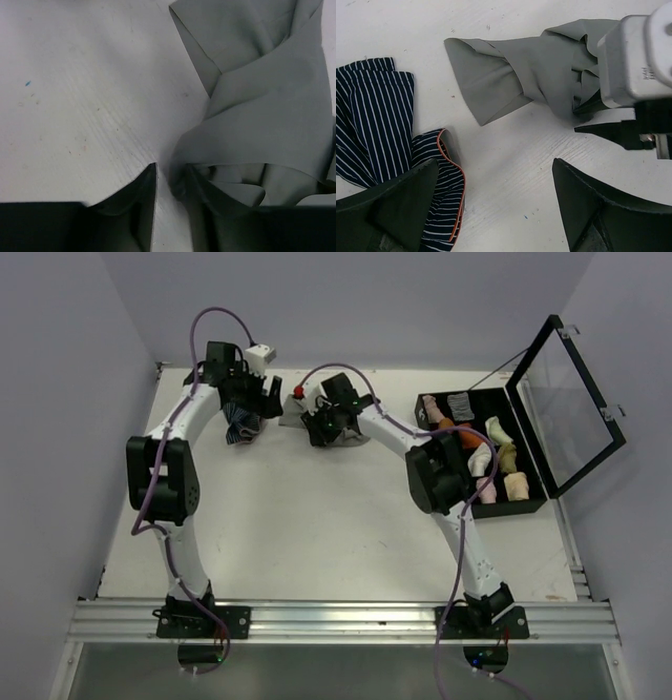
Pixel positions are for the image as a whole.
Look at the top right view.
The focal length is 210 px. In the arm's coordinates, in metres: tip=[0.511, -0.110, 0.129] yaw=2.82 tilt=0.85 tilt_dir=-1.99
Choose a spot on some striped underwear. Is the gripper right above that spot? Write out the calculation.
Striped underwear: at (373, 120)
Going straight down, the gripper lands at: (489, 147)
Gap right in the image ≈ -0.126 m
Gap up in the image ≈ 0.032 m
Image right, in the arm's axes = (cos(yaw), sin(yaw)) = (cos(2.82), sin(2.82)) = (-0.949, 0.316)
Image up, in the arm's axes = (-sin(yaw), cos(yaw)) = (-0.316, -0.949)
Move = gap right × image right + gap up × image up = -0.126 × (-0.949, 0.316) + 0.032 × (-0.316, -0.949) = (0.109, -0.070) m
New position = tip + move = (0.511, -0.110) + (0.109, -0.070) = (0.620, -0.180) m
Distance to move = √(0.109² + (-0.070)²) = 0.130 m
Lined up (within 0.02 m)? 0.130 ≥ 0.02, so no
